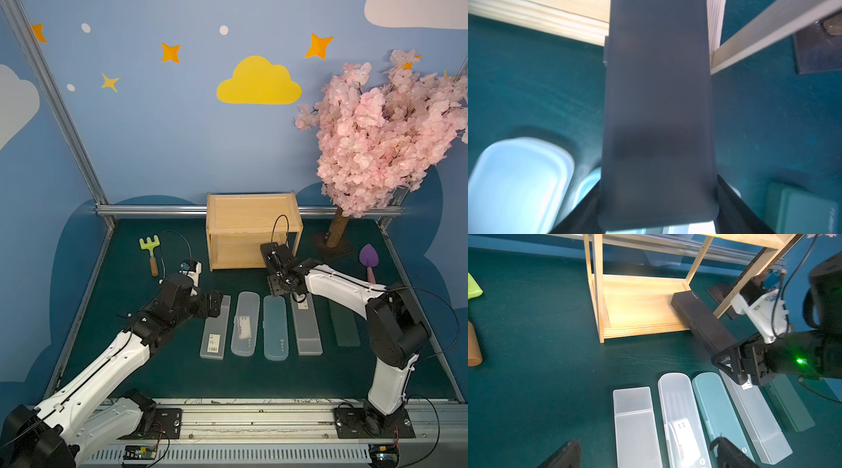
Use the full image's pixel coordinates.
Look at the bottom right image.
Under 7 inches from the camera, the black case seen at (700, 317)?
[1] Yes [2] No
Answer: [2] No
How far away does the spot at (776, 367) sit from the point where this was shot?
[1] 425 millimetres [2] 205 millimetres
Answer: [2] 205 millimetres
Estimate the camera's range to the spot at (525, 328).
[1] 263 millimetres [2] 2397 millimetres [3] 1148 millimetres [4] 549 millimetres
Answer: [1] 263 millimetres
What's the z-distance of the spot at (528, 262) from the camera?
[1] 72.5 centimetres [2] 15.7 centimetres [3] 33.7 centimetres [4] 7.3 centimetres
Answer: [3] 33.7 centimetres
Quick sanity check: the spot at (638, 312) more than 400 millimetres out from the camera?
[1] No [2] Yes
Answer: [1] No
